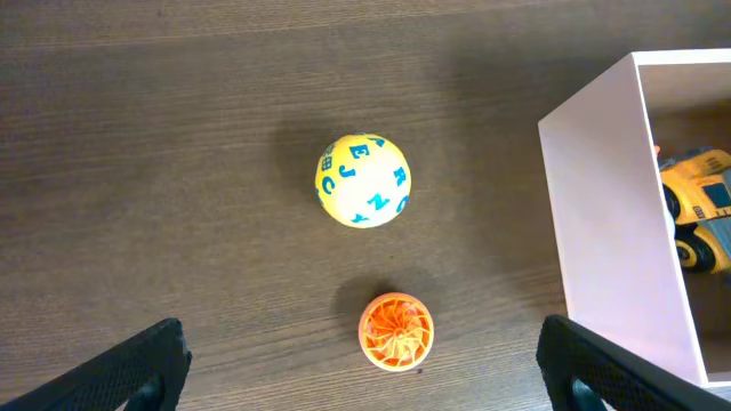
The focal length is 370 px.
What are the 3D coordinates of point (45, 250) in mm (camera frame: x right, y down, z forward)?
(-236, 32, 269)

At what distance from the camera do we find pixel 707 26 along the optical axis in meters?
0.352

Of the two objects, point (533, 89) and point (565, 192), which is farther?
point (533, 89)

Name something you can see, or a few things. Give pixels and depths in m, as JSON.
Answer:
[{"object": "lettered yellow ball", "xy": [362, 180], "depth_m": 0.232}, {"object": "container", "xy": [600, 228], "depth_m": 0.248}, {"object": "ribbed orange ball", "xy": [398, 331], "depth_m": 0.250}]

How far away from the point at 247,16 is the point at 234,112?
0.089 m

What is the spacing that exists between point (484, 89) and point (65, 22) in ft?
1.164

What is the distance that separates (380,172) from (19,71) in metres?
0.303

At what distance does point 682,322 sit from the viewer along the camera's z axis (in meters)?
0.192

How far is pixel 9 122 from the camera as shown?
284mm

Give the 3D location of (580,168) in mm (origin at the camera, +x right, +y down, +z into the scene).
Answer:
(154, -28, 265)

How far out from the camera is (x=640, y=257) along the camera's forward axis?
0.216 m

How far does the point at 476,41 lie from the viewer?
0.329 meters

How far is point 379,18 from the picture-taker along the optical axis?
32.6cm

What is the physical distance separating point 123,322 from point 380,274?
0.620ft

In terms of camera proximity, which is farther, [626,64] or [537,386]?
[537,386]

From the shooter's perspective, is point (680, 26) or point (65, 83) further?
point (680, 26)

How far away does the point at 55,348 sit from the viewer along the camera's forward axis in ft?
0.843

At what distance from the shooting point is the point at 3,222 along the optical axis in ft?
0.886
